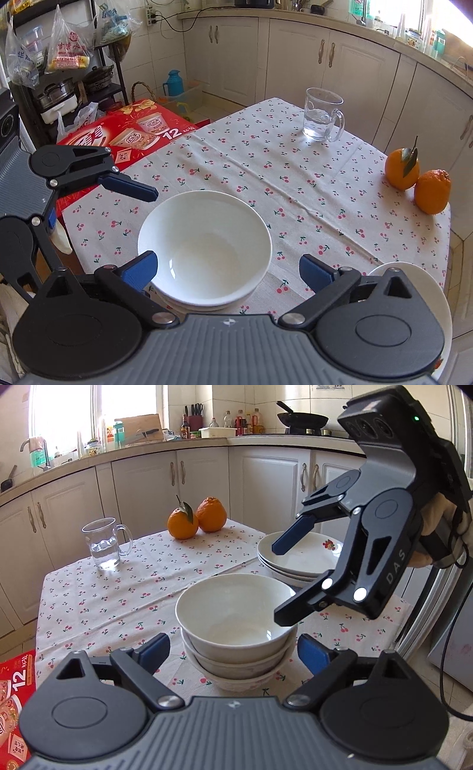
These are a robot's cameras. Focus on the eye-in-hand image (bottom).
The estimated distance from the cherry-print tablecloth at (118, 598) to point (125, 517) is 91.8 centimeters.
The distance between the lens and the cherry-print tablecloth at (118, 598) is 34.4 centimeters.
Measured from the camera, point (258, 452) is 108.8 centimeters away.
